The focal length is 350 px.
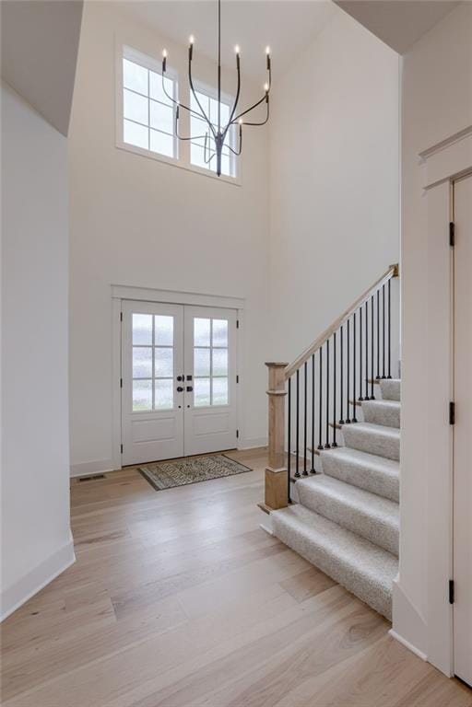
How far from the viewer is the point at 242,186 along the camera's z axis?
521cm

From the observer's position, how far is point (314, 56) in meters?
4.65

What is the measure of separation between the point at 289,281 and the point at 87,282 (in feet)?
8.86

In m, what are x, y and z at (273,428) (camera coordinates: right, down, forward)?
(0.31, 0.62, 2.89)

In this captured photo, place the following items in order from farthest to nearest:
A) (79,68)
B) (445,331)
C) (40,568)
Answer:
(79,68) > (40,568) > (445,331)

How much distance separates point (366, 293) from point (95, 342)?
3061 mm

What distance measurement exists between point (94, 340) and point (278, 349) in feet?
8.41

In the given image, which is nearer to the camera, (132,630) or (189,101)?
(132,630)

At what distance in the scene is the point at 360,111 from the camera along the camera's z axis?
13.3ft

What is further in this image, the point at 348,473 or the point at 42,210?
the point at 348,473

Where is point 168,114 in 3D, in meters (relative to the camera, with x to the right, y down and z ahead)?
(-0.92, -3.24, 4.75)

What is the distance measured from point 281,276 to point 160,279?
180 centimetres

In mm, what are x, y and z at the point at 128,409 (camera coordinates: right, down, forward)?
(-1329, 690, 4344)

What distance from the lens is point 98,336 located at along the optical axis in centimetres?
415

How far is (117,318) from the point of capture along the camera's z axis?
427cm

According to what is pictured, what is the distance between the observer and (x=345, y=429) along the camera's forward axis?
3.12m

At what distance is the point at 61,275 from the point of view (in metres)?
2.29

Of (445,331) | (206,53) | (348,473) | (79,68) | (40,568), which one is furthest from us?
(206,53)

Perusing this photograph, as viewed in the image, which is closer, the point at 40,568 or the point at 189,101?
the point at 40,568

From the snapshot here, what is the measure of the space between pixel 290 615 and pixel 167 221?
4.31 meters

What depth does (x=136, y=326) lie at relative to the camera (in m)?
4.43

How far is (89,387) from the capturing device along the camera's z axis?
4.10m

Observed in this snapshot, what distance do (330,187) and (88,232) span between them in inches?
119
